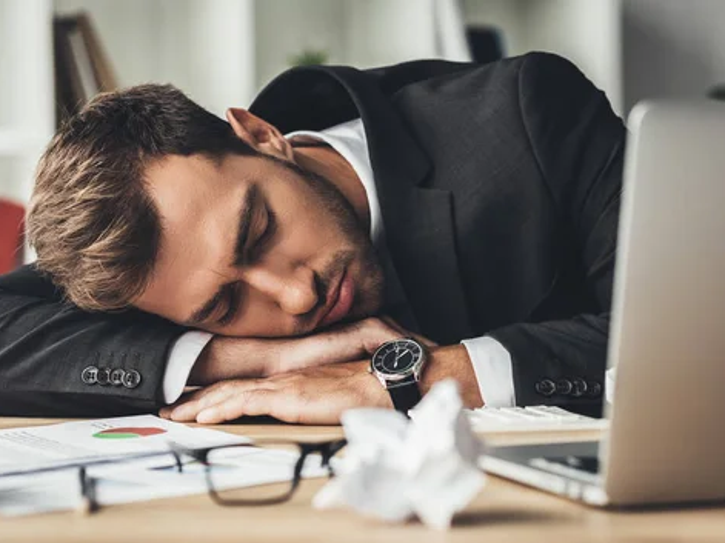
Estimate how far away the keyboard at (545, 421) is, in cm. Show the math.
Opposite edges: (471, 423), (605, 419)
Real size: about 12.4 cm
Size in pixels = sqrt((605 - 471)^2 + (423 - 419)^2) = 134 px
Focal length: about 1300 px
Distance from the camera = focal length * real size / size in pixels = 1300 * 12.4 / 134 = 120.3 cm
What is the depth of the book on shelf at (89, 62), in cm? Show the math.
Opposite edges: (56, 14), (59, 125)
Real size: about 26.6 cm
Size in pixels = sqrt((59 - 56)^2 + (125 - 14)^2) = 111 px
Distance from the camera = focal length * real size / size in pixels = 1300 * 26.6 / 111 = 311.5 cm
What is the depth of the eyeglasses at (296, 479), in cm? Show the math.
Opposite edges: (172, 450), (346, 443)
Real size: about 12.1 cm
Size in pixels = sqrt((346 - 172)^2 + (450 - 443)^2) = 174 px
Distance from the camera = focal length * real size / size in pixels = 1300 * 12.1 / 174 = 90.4 cm
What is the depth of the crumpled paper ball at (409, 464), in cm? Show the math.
Opposite edges: (318, 491), (481, 491)
Real size: about 8.9 cm
Size in pixels = 481 - 318 = 163 px
Distance from the camera = focal length * real size / size in pixels = 1300 * 8.9 / 163 = 71.0 cm
